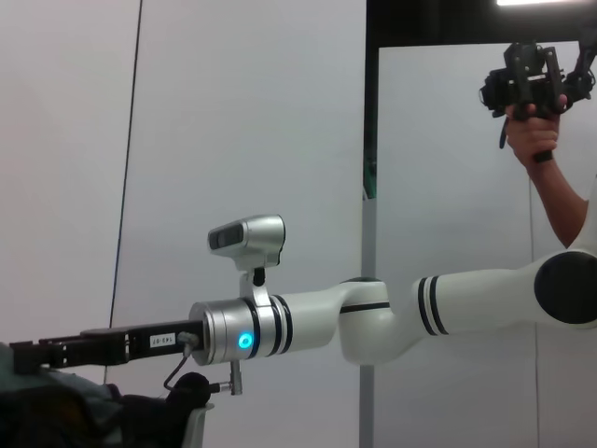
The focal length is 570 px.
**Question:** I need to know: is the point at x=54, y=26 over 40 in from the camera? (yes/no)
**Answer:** No.

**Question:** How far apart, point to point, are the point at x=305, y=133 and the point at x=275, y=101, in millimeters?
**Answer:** 76 mm.

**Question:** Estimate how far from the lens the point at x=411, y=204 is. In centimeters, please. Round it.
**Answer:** 155 cm.

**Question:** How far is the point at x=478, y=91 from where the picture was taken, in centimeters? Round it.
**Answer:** 160 cm.

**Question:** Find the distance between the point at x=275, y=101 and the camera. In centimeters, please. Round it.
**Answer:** 98 cm.

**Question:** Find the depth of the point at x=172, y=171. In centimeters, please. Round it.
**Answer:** 97 cm.

